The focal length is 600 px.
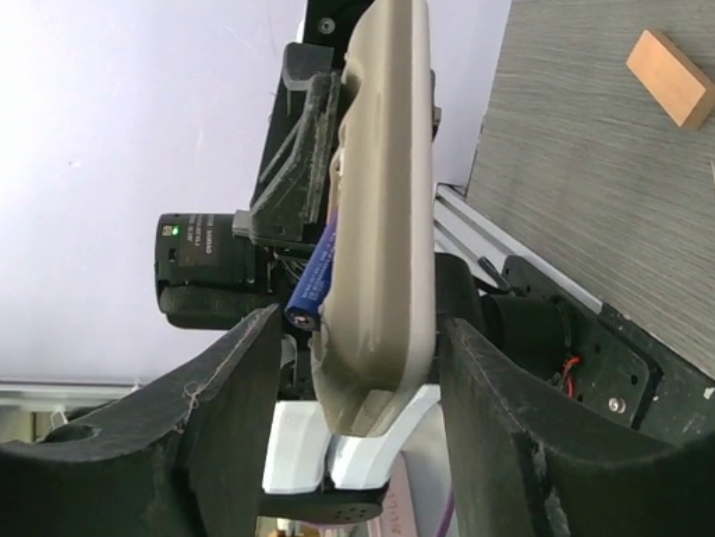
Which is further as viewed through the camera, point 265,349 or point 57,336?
point 57,336

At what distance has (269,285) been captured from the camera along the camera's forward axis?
342 millimetres

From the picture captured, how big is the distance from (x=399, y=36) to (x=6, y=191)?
0.593 meters

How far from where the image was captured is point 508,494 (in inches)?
3.14

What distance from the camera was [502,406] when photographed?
0.089m

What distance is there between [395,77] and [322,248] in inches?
1.97

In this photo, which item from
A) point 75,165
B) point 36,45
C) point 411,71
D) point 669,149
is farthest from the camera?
point 75,165

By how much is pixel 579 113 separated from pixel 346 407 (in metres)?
0.404

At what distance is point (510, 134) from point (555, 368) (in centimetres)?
24.3

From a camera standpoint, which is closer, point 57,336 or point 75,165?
point 75,165

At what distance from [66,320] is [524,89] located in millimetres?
555

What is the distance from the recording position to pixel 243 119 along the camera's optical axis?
0.644m

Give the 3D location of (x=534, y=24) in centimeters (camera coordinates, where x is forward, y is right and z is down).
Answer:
(53.8, 16.0, -22.1)

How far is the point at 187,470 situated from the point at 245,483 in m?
0.039

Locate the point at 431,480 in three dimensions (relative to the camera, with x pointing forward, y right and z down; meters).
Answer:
(0.678, 0.083, 0.238)

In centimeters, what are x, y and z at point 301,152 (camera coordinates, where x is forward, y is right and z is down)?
(19.4, -1.8, -3.7)

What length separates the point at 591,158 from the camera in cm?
44.5

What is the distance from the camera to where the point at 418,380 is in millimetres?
122

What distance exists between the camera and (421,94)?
0.159 m

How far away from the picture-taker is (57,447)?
0.217 ft

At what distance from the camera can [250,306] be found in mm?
339

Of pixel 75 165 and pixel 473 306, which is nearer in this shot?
pixel 473 306

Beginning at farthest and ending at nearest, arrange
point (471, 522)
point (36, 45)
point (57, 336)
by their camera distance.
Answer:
point (57, 336)
point (36, 45)
point (471, 522)
